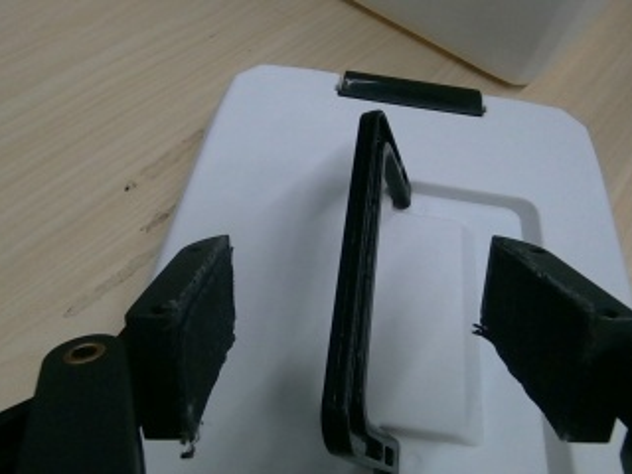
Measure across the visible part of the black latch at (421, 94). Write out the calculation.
True size ≈ 6.8 cm
Endpoints: (341, 83), (483, 104)
Apparent size = √((483 - 341)² + (104 - 83)²) = 144 px
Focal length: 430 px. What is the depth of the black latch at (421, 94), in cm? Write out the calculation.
Distance from the camera = focal length × true size / apparent size = 430 × 6.8 / 144 = 20.3 cm
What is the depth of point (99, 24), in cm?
26.0
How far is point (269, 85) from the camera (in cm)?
20.4
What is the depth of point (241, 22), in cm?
26.8
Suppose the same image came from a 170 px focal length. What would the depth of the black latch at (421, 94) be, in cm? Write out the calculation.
Distance from the camera = focal length × true size / apparent size = 170 × 6.8 / 144 = 8.0 cm
